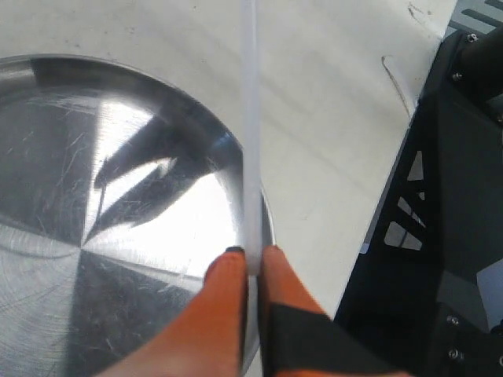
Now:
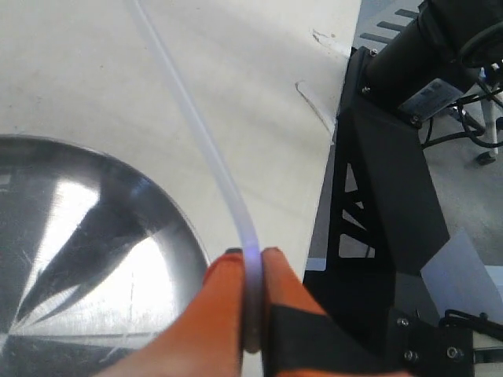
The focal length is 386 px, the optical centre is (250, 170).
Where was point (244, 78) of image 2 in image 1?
[331, 42]
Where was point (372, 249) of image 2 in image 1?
[419, 242]
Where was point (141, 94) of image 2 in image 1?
[228, 41]
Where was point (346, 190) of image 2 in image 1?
[410, 178]
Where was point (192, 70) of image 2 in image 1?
[281, 25]
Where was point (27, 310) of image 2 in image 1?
[98, 230]
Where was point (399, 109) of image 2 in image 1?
[488, 104]
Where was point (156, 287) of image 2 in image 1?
[218, 234]
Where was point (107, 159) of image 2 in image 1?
[190, 101]
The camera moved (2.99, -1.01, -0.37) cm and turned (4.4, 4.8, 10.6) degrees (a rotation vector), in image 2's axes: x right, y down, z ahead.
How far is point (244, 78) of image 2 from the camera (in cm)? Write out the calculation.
Match in image 1: (331, 42)
Lens distortion: small
Without the rotation = (331, 42) rotated by (-4.4, -4.8, -10.6) degrees = (275, 66)
Disparity in x = 275 − 244 = 31 px
Pixels from centre = 275 − 250 = 25 px
Depth = (focal length × move right − pixels from centre × move ahead) / disparity = (386 × 2.99 − 25 × (-0.37)) / 31 = (1154.14 − (-9.25)) / 31 = 1163.39 / 31 = 37.5 cm
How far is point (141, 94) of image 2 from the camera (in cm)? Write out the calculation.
Match in image 1: (228, 41)
Lens distortion: small
Without the rotation = (228, 41) rotated by (-4.4, -4.8, -10.6) degrees = (176, 81)
Disparity in x = 176 − 141 = 35 px
Pixels from centre = 176 − 250 = -74 px
Depth = (focal length × move right − pixels from centre × move ahead) / disparity = (386 × 2.99 − (-74) × (-0.37)) / 35 = (1154.14 − 27.38) / 35 = 1126.76 / 35 = 32.2 cm
